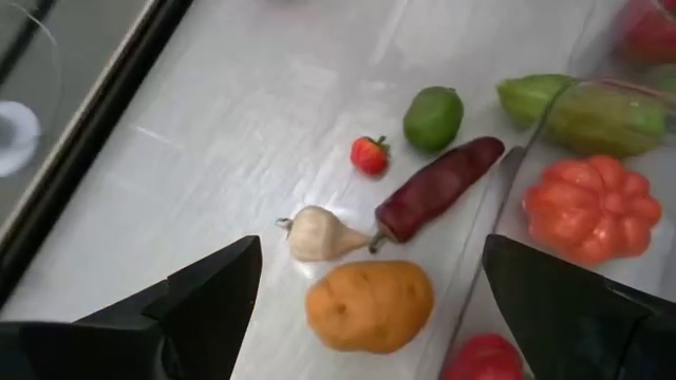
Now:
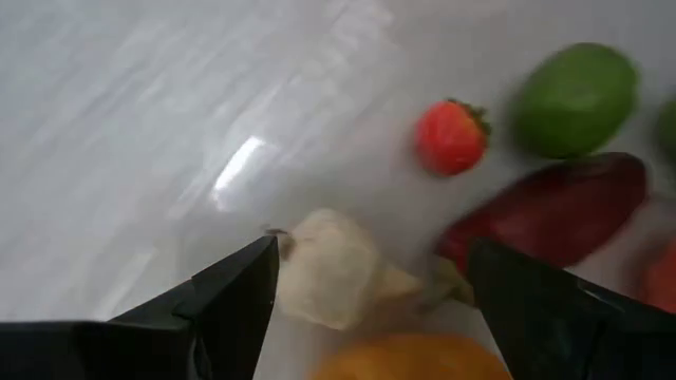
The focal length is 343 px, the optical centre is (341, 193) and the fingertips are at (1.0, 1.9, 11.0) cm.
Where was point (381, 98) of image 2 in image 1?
[334, 142]
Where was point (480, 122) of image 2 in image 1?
[380, 145]
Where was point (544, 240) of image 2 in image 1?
[425, 198]
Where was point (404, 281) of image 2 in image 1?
[356, 236]
